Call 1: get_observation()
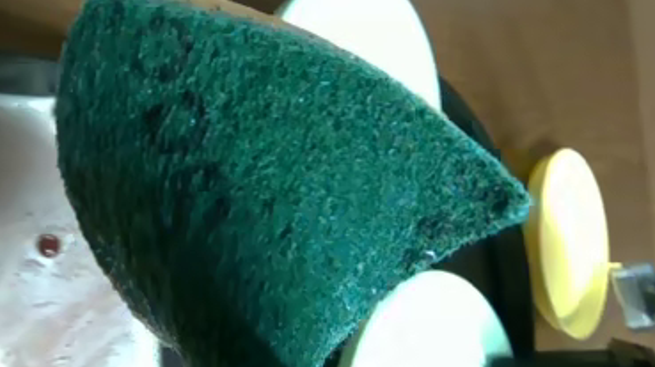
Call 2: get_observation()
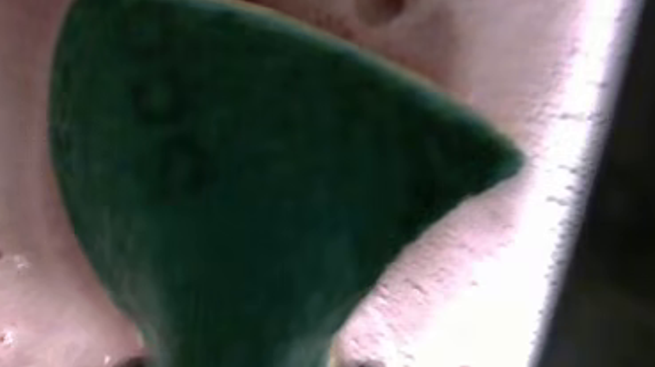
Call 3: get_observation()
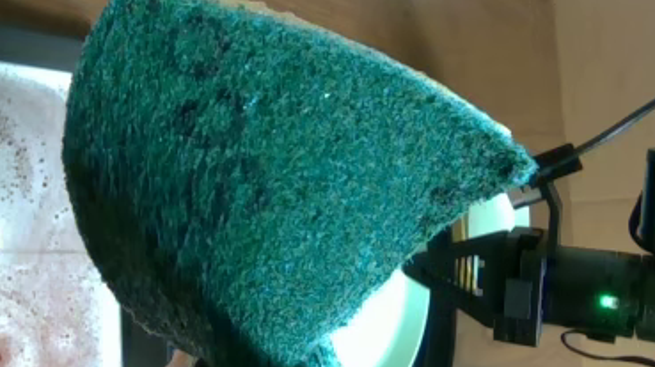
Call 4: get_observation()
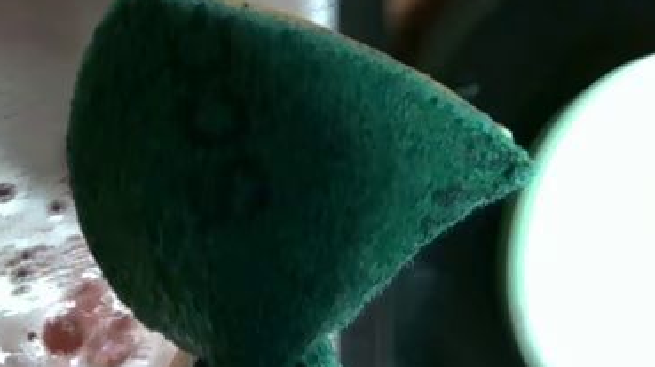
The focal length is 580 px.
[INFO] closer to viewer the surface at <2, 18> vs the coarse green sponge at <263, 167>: The coarse green sponge at <263, 167>.
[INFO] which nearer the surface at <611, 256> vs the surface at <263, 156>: The surface at <263, 156>.
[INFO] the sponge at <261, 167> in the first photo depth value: 8 cm.
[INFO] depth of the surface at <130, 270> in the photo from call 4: 8 cm.
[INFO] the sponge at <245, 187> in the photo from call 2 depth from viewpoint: 8 cm.
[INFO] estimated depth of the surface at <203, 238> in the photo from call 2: 8 cm.
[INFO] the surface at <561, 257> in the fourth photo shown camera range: 30 cm.
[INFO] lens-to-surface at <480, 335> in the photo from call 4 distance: 28 cm.
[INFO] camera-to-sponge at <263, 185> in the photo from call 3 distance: 8 cm.
